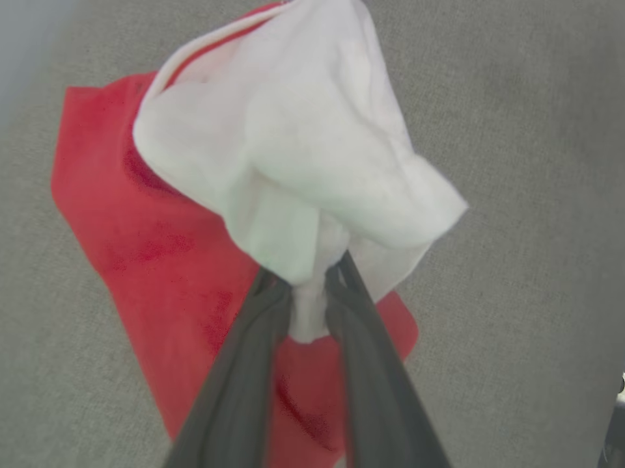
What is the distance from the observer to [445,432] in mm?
196

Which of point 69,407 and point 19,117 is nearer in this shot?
point 69,407

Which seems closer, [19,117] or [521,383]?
[521,383]

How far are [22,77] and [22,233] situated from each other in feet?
0.430

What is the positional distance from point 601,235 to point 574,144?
0.071m

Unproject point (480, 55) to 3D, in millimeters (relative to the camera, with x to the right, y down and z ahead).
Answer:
(129, -137, 232)

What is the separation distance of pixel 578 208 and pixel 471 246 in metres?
0.094

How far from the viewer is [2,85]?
0.243 metres

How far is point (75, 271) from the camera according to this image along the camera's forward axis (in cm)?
20.9

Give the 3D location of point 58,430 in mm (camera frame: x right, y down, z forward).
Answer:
(-158, 123, 195)

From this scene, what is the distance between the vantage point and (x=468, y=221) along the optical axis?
0.212 metres

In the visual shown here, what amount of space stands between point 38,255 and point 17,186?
5.7 centimetres

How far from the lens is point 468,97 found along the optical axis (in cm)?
22.5

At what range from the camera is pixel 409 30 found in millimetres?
232

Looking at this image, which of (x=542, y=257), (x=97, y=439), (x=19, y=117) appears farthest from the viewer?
(x=19, y=117)

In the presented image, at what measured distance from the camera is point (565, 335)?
0.211 m

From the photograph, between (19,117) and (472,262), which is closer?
(472,262)

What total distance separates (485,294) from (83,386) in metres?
0.263

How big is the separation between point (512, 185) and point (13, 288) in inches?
13.80

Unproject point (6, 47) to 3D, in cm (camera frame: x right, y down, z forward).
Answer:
(-25.3, -15.4, 24.7)

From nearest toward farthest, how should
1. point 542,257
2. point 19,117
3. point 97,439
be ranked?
point 97,439 < point 542,257 < point 19,117

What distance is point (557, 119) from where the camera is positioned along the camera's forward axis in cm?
23.0

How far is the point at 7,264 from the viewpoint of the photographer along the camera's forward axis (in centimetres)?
21.5
